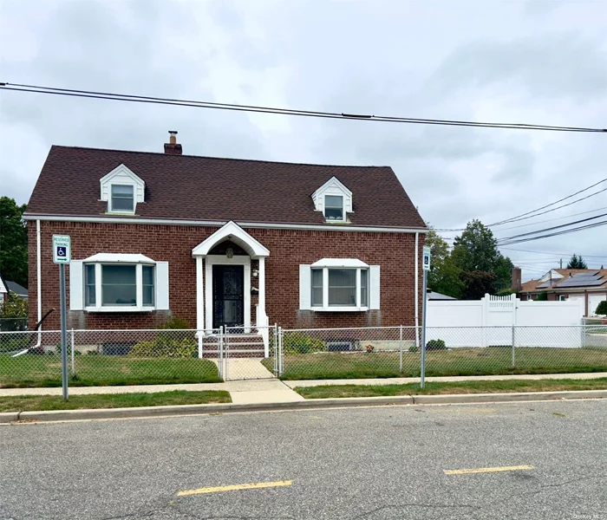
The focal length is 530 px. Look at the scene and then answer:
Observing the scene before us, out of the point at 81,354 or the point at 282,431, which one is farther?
the point at 81,354

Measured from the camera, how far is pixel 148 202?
1705 centimetres

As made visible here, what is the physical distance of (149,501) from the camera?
477 centimetres

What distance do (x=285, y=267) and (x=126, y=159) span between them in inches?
267

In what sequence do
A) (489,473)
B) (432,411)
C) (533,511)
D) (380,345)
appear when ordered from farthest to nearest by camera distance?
(380,345) > (432,411) > (489,473) > (533,511)

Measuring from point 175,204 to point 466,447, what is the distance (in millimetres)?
13042

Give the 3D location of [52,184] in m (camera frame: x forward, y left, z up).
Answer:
(16.75, 7.96, 2.41)

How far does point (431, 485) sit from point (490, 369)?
322 inches

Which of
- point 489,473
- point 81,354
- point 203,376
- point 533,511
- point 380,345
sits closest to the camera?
point 533,511

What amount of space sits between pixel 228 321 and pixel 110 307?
3705 millimetres

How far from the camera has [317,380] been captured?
1136 cm

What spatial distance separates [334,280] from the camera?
17.7 metres

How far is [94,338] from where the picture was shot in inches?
627

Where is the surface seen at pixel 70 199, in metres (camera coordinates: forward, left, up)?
(16.39, 7.23, 1.87)

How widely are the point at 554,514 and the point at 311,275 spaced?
13458 millimetres

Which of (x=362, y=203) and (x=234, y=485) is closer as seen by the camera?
(x=234, y=485)

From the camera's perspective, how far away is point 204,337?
51.2 ft

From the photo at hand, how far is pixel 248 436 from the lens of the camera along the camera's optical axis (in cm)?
718

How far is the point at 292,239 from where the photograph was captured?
17.6 m

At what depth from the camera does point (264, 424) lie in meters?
7.94

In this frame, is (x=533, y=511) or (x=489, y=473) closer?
(x=533, y=511)

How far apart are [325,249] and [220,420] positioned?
10248 mm

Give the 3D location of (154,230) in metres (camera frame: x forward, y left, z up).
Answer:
(16.59, 4.67, 0.91)
